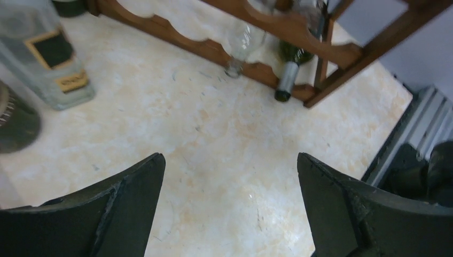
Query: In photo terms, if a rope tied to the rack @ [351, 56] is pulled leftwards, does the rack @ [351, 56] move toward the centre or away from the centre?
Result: Toward the centre
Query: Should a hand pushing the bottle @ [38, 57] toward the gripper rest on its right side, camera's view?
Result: No
